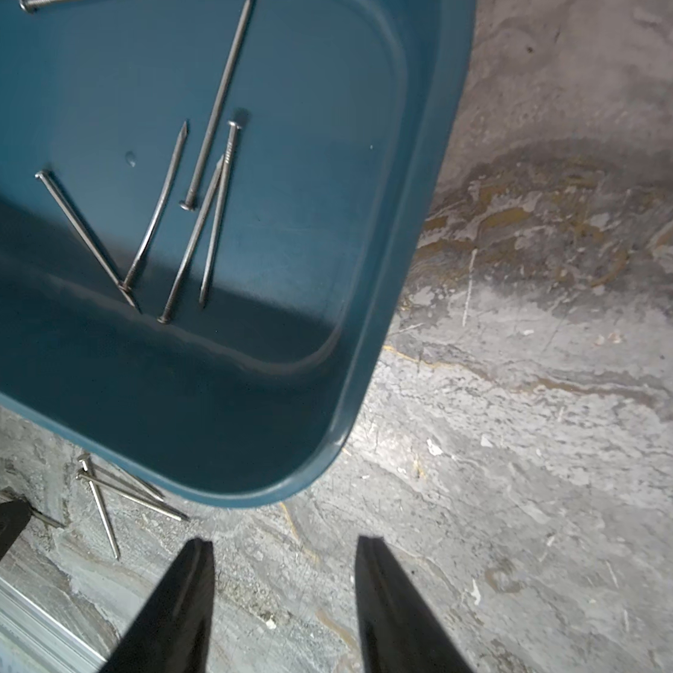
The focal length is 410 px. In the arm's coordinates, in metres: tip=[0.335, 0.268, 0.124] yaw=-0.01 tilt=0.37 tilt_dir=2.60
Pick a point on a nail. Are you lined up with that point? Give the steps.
Nail: at (200, 221)
Going straight down, the gripper lands at: (338, 458)
Error right in the image ≈ -0.080 m
Error up in the image ≈ 0.067 m
Image right, in the arm's axes = (cos(yaw), sin(yaw)) = (cos(-0.01), sin(-0.01)) = (1.000, -0.010)
Image up, in the arm's axes = (-sin(yaw), cos(yaw)) = (0.010, 1.000)
Move = error right * image right + error up * image up = -0.080 * (1.000, -0.010) + 0.067 * (0.010, 1.000) = (-0.079, 0.068) m
Goal = tip + move = (0.335, 0.268) + (-0.079, 0.068) = (0.256, 0.336) m
Distance to move = sqrt((-0.079)^2 + 0.068^2) = 0.104 m
Lined up (within 0.02 m)? 0.104 >= 0.02, so no
